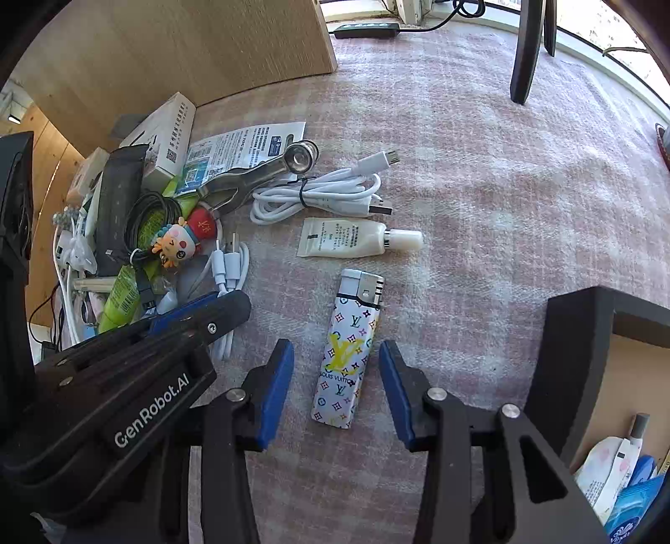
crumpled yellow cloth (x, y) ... No crumpled yellow cloth in this image.
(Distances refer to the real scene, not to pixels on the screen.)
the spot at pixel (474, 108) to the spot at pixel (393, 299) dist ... 149 mm.
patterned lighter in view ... Yes.
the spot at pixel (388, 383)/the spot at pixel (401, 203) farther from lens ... The spot at pixel (401, 203).
